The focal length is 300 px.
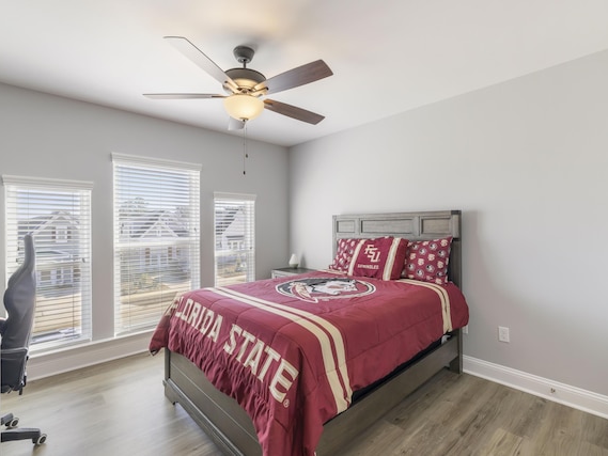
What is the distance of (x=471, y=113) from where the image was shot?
2803mm

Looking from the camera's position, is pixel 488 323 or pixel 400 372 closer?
pixel 400 372

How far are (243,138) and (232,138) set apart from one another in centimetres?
17

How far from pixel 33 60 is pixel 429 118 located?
11.2 ft

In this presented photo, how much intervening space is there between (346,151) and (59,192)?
313 centimetres

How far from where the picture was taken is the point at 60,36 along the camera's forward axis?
1.93m

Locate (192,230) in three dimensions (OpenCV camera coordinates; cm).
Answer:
(-136, 2, 364)

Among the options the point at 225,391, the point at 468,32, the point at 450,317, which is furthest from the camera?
the point at 450,317

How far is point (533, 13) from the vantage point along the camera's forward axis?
1774 millimetres

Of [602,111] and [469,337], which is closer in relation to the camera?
[602,111]

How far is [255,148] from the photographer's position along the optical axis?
4287 mm

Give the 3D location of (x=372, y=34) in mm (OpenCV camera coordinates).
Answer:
(439, -1247, 1945)

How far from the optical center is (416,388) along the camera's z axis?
223 cm

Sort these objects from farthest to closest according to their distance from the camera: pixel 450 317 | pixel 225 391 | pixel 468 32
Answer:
1. pixel 450 317
2. pixel 468 32
3. pixel 225 391

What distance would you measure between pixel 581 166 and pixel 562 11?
110 cm

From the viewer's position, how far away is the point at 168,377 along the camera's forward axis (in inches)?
91.5

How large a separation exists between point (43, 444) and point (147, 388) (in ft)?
2.39

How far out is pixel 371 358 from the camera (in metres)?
1.72

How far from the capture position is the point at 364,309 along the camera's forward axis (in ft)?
6.25

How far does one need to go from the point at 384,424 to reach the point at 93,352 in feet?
8.99

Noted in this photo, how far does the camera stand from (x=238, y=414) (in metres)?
1.61

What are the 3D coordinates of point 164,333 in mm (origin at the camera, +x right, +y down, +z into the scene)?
(-1076, 811, 2286)
